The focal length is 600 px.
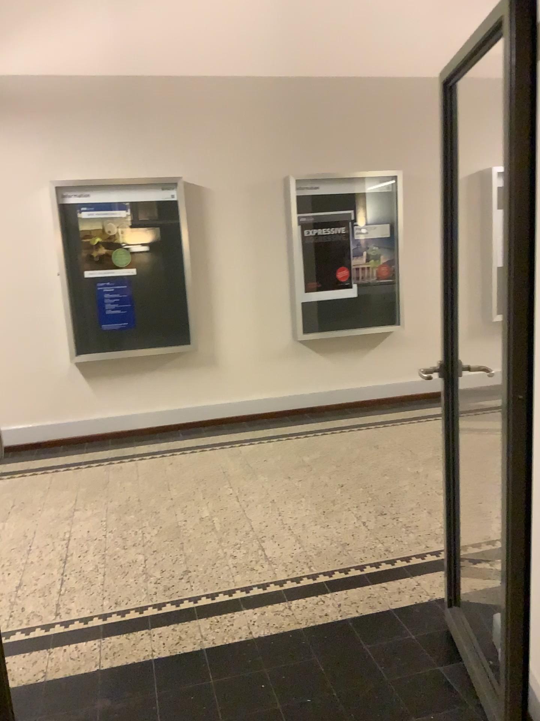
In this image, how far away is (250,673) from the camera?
219 centimetres

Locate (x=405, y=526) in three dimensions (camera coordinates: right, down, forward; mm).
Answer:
(748, 954, 3285)

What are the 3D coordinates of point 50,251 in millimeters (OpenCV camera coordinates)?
(-1795, -838, 4926)

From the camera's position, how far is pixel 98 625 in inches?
99.3

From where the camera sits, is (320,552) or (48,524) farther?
(48,524)

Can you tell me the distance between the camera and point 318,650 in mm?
2297

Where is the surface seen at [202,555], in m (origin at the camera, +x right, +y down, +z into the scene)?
(-0.34, 1.04, 3.07)

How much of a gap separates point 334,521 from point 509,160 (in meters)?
2.41

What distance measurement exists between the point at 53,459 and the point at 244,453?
59.7 inches

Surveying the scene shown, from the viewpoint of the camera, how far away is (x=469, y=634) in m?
2.14

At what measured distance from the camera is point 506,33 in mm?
1487

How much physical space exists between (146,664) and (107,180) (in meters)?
3.87

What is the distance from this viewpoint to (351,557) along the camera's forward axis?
2.97 meters

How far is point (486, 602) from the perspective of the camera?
2393 millimetres

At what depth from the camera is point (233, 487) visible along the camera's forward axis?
13.1ft

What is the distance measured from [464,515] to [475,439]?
591mm

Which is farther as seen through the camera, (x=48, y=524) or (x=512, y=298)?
(x=48, y=524)

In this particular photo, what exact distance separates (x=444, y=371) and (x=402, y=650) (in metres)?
1.06

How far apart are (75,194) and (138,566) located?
3.25m

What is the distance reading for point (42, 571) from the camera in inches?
118

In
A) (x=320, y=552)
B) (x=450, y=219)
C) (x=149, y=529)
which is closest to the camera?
(x=450, y=219)

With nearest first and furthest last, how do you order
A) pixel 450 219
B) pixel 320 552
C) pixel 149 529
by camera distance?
1. pixel 450 219
2. pixel 320 552
3. pixel 149 529
